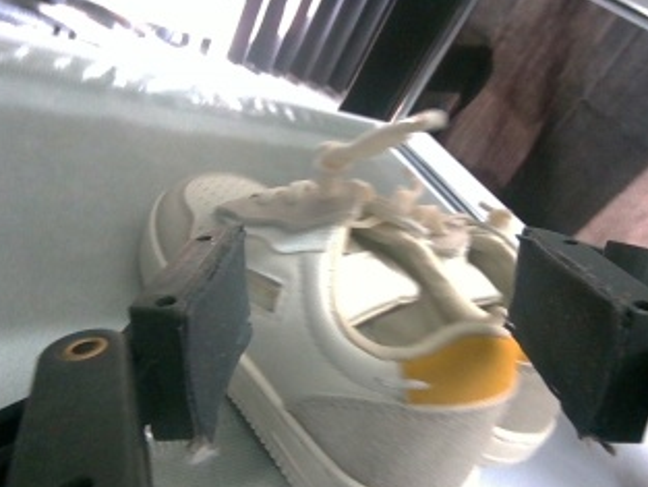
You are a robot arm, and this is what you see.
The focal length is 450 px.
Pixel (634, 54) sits 1074mm from the camera.
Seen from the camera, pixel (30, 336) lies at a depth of 140mm.
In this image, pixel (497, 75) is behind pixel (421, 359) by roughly 1194mm.
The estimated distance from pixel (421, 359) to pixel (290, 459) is 54mm.
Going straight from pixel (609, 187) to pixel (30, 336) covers 1320mm.
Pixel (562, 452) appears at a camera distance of 220mm.
